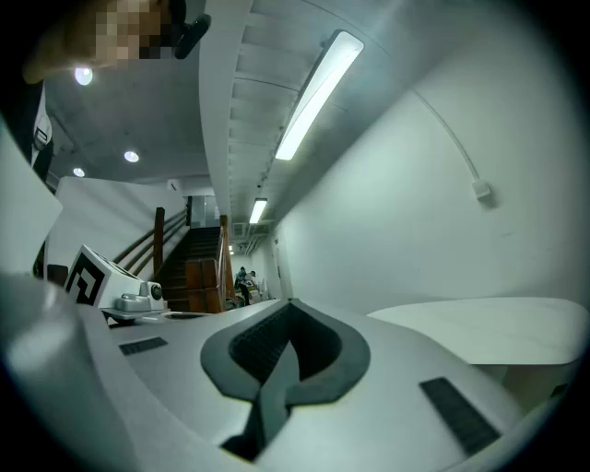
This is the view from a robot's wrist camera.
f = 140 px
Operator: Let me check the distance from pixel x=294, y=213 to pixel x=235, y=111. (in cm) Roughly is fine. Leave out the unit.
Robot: 183
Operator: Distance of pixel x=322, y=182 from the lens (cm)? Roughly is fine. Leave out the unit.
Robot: 170
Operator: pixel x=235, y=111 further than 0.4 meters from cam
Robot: Yes.
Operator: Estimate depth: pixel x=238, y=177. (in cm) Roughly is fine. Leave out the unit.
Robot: 202
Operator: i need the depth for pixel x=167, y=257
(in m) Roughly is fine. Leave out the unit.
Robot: 2.42
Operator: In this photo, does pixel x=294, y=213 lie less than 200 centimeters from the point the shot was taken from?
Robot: No.
